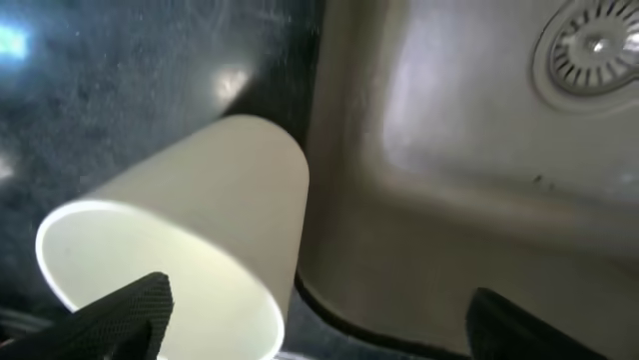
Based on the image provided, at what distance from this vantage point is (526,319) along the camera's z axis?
74mm

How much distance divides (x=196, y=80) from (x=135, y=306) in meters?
0.114

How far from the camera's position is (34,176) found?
205mm

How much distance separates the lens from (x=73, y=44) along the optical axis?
15.7cm

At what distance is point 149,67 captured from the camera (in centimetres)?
15.4

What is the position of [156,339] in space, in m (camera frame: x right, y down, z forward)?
(-0.043, 0.042, 0.086)

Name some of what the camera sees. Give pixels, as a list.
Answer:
- cup (190, 250)

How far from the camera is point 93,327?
0.063 m

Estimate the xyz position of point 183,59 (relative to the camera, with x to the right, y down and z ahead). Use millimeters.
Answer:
(-63, -58, 152)

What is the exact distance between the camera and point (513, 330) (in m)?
0.072

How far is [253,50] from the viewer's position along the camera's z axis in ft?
0.476

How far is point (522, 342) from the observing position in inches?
2.72
